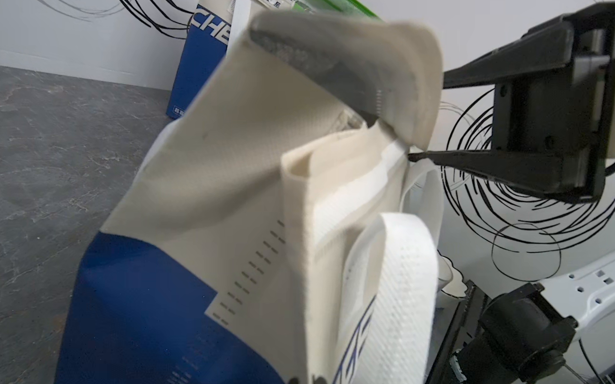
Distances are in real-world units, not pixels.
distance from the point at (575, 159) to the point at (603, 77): 4 centimeters
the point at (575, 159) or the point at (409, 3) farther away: the point at (409, 3)
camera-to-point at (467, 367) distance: 42 centimeters
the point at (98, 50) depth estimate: 60 centimeters
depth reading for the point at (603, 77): 17 centimeters
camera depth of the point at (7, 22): 50 centimeters
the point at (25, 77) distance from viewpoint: 48 centimeters
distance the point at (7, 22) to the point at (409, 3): 74 centimeters
